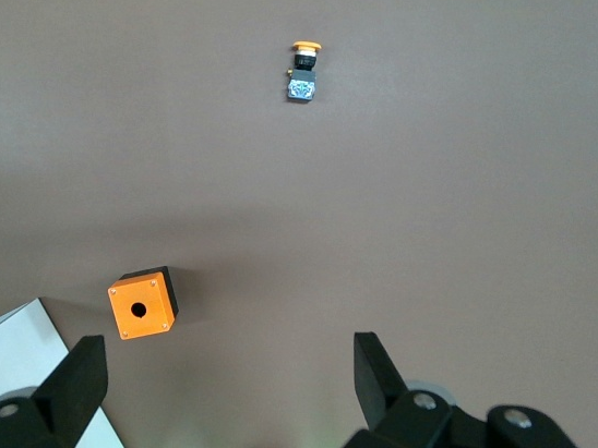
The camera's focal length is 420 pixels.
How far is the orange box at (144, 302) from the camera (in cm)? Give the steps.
Real size ≈ 8.6 cm
Endpoints: (114, 311), (174, 295)
Size in the image = √((174 - 114)² + (311 - 295)²) = 62 px
Depth = focal length × real size / size in the image = 420 × 8.6 / 62 = 58.3 cm
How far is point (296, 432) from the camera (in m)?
0.67
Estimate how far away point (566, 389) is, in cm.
64.4
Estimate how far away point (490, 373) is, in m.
0.65
